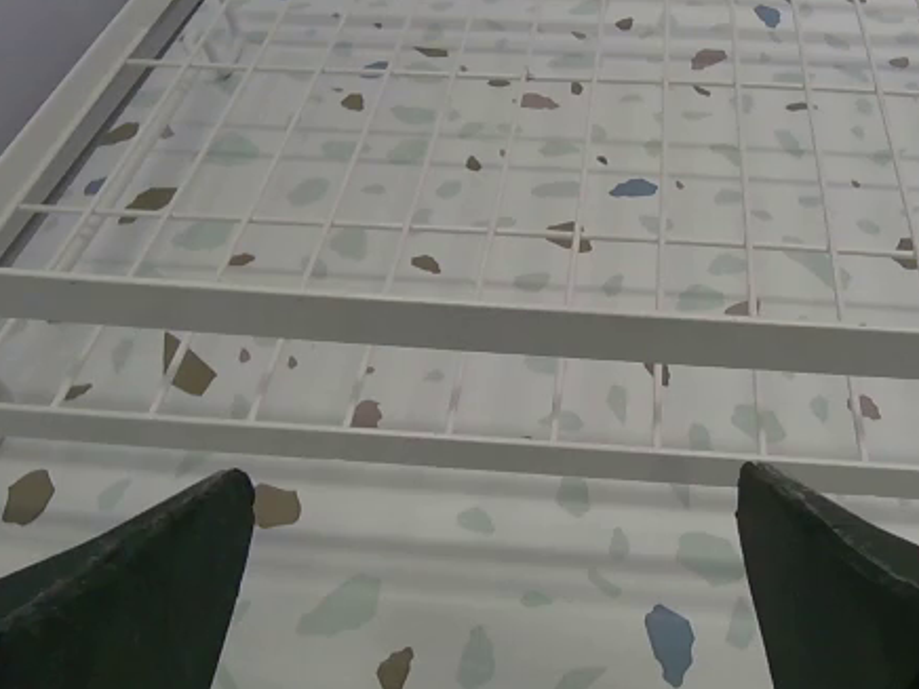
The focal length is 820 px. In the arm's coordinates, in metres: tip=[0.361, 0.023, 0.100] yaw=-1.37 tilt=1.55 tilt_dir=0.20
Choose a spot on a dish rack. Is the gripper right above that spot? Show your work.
Dish rack: at (340, 49)
Spot straight below the gripper: (521, 662)
Offset right in the image ≈ -0.090 m
Offset up in the image ≈ 0.298 m
Image right, in the arm's axes = (cos(yaw), sin(yaw)) = (cos(-1.37), sin(-1.37)) = (0.199, -0.980)
Image up, in the arm's axes = (-sin(yaw), cos(yaw)) = (0.980, 0.199)
Move = offset right × image right + offset up × image up = -0.090 × (0.199, -0.980) + 0.298 × (0.980, 0.199) = (0.274, 0.148) m
Goal = tip + move = (0.361, 0.023) + (0.274, 0.148) = (0.635, 0.171) m
Distance to move = √(0.274² + 0.148²) = 0.311 m
Lined up (within 0.02 m)? 0.311 ≥ 0.02, so no
